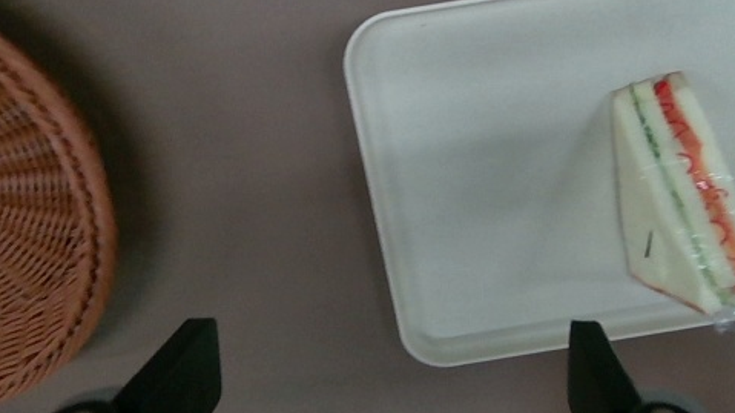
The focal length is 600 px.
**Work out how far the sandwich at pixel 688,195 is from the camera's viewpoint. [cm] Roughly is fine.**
Roughly 35 centimeters

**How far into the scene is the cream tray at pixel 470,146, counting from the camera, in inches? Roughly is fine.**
Roughly 16 inches

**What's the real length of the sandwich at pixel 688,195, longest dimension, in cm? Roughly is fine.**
Roughly 15 centimeters

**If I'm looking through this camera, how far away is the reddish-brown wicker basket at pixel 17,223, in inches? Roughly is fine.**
Roughly 15 inches

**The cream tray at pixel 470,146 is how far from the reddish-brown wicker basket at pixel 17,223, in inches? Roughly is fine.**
Roughly 12 inches

